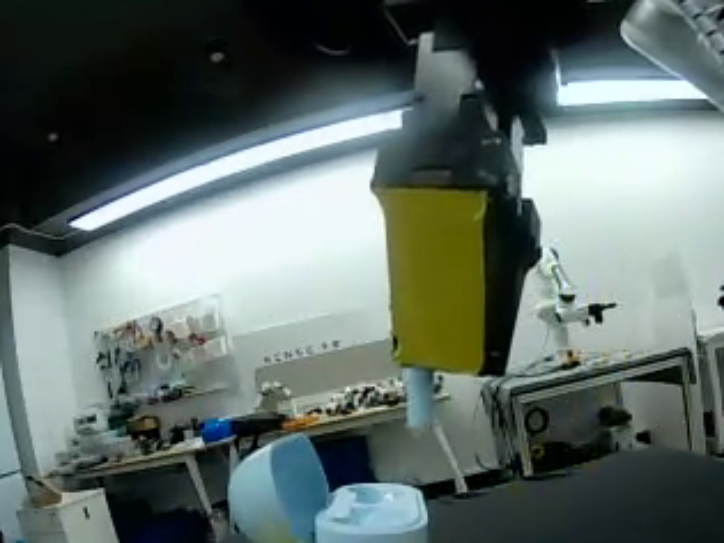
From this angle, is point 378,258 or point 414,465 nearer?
point 414,465

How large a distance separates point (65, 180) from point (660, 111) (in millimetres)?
4591

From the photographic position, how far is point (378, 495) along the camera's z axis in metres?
0.105

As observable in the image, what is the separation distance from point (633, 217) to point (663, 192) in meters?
0.352

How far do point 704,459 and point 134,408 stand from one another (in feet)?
11.734

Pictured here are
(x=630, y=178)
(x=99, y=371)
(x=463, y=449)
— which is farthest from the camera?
(x=99, y=371)

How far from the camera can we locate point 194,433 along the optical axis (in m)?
3.010

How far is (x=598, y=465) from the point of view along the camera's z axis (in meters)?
0.579

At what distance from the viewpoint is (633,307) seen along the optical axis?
2822mm

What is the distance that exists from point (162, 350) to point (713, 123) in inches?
182.39

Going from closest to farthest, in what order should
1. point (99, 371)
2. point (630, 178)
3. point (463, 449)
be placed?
point (463, 449), point (630, 178), point (99, 371)

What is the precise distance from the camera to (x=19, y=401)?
278.8 centimetres

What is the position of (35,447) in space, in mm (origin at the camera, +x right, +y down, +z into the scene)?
(-2361, 1107, 2730)

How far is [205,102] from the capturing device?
324.9 centimetres

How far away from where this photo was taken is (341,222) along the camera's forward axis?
11.043 ft

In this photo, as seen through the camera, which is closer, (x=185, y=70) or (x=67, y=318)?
(x=185, y=70)

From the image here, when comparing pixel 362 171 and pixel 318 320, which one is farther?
pixel 362 171

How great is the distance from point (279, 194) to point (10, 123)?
224.7cm

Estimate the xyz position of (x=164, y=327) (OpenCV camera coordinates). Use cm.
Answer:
(-144.8, 36.3, 334.3)

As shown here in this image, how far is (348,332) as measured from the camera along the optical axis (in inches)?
124.03

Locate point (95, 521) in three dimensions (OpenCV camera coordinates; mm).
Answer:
(-1544, 1316, 2176)

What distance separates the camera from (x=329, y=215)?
133.55 inches

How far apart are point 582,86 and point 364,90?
143.2cm
